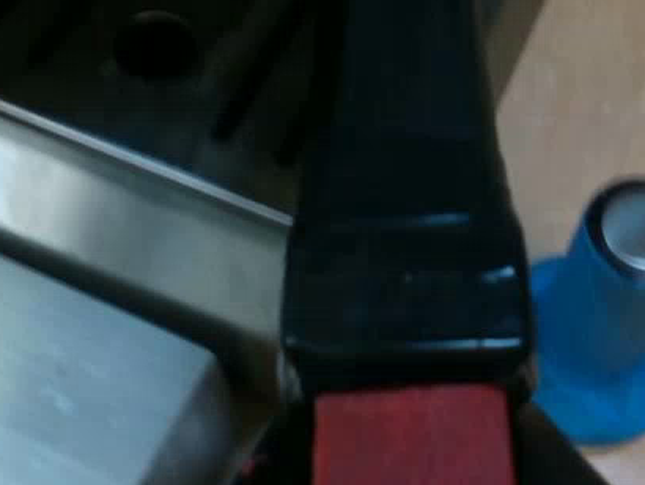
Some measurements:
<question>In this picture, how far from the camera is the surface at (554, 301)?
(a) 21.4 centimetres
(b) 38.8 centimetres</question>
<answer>a</answer>
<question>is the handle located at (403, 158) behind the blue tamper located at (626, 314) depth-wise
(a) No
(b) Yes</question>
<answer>a</answer>
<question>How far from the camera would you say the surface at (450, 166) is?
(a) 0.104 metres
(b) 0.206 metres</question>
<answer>a</answer>
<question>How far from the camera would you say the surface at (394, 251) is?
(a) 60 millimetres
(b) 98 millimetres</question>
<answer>b</answer>
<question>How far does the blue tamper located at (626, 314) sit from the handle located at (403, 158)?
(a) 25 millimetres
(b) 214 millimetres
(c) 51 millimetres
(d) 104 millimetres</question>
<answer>d</answer>
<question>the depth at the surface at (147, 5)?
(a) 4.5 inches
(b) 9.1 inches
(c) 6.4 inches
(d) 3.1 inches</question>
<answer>b</answer>
